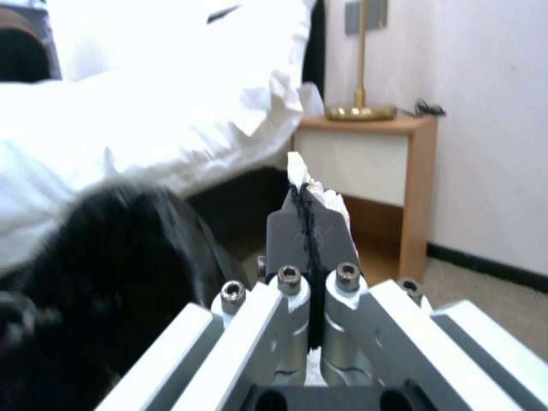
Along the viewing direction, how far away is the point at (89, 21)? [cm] around 265.0 cm
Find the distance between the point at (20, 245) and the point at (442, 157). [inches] around 48.6 in
